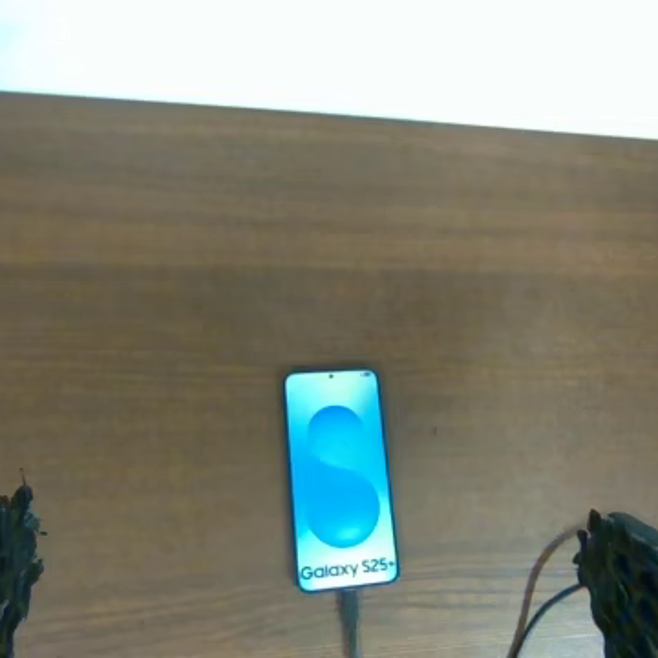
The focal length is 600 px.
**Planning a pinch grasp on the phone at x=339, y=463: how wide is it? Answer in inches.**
2.9

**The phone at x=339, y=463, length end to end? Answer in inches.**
6.2

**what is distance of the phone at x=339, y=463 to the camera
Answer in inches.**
17.5

